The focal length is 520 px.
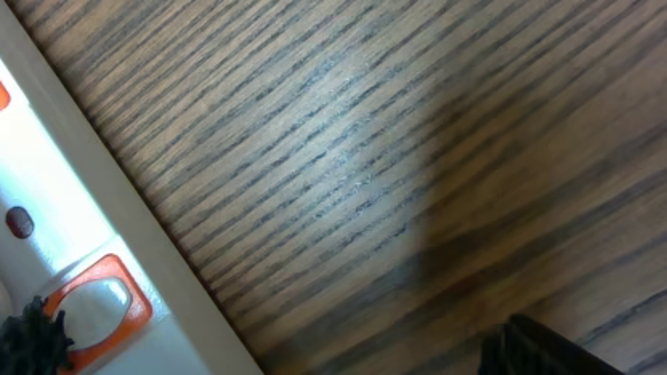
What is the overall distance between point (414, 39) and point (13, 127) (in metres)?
0.087

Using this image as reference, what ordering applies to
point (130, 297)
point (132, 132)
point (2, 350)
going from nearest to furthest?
point (2, 350)
point (130, 297)
point (132, 132)

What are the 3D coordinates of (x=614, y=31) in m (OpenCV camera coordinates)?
(0.056, -0.031, 0.106)

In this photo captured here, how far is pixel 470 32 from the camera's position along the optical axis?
0.110 m

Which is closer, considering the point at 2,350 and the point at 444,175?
the point at 2,350

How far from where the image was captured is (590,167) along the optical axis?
109 mm

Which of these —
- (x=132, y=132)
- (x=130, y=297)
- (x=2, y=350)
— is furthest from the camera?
(x=132, y=132)

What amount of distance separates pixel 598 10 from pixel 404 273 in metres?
0.067

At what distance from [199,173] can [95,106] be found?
3.2 cm

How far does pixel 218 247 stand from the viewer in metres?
0.122

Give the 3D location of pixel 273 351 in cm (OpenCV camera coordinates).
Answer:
(-1.4, 3.8, 12.2)

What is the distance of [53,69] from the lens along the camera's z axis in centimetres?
12.5

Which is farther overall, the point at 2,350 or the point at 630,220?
the point at 630,220

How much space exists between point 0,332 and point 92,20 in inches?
3.13

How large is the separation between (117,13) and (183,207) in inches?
2.00

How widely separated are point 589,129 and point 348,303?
62mm

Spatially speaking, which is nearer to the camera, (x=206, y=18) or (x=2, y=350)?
(x=2, y=350)

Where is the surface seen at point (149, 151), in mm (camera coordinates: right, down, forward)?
(-45, -9, 123)

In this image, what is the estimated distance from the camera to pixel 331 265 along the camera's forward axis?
0.119 m

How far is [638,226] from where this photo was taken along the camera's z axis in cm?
10.9

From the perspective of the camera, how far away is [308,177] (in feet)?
0.386

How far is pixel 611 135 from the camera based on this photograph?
0.108m

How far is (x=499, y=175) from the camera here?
112 millimetres
